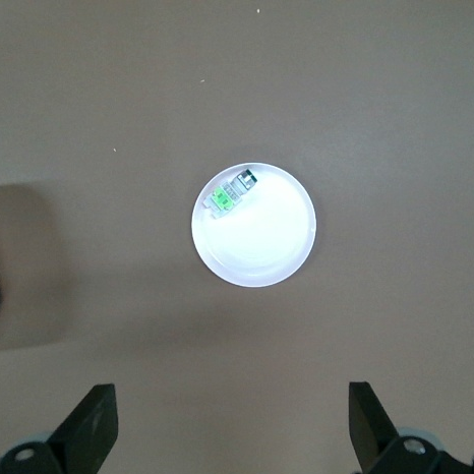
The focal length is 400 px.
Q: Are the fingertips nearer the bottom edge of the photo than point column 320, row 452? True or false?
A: False.
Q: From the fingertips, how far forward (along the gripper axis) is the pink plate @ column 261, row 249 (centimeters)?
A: 44.0 cm.
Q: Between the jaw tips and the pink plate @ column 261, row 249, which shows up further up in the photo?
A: The pink plate @ column 261, row 249.
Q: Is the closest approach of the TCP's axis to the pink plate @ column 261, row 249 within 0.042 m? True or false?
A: True.
